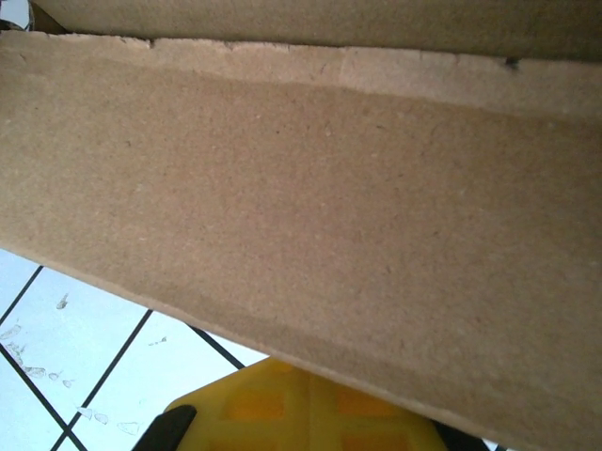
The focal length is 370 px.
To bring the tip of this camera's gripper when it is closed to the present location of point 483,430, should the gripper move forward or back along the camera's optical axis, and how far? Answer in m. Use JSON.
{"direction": "back", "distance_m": 0.041}

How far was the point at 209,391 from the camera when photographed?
0.07 meters

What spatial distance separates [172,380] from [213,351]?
31 millimetres

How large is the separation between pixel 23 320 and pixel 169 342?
0.12m

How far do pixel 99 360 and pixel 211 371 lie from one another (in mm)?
81

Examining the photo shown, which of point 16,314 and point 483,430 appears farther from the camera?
point 16,314

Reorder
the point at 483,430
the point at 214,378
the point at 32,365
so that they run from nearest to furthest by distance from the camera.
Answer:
1. the point at 483,430
2. the point at 214,378
3. the point at 32,365

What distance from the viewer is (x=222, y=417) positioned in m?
0.06

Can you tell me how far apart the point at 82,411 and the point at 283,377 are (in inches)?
8.84

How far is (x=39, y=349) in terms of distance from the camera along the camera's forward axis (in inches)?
9.95

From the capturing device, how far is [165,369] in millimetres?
225

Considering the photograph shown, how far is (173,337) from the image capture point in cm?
22.9

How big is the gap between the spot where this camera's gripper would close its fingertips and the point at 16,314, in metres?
0.27

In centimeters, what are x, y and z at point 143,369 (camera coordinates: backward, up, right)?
(-22.8, -8.7, -9.7)

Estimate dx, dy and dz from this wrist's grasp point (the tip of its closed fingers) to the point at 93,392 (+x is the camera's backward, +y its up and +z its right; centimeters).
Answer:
(-14.0, -6.9, -13.3)

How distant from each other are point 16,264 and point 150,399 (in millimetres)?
157

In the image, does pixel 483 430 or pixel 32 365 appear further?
pixel 32 365

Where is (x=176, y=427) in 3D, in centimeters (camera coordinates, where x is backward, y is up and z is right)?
(-5.8, -3.1, -1.9)

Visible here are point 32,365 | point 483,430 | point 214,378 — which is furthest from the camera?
point 32,365

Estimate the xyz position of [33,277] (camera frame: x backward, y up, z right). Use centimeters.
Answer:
(-27.2, -3.6, -19.8)

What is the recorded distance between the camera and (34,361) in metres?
0.25

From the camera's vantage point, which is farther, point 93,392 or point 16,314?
point 16,314

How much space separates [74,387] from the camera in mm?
238

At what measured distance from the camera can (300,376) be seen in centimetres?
7.2

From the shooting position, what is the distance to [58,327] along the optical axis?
254 mm

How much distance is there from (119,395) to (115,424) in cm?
1.6
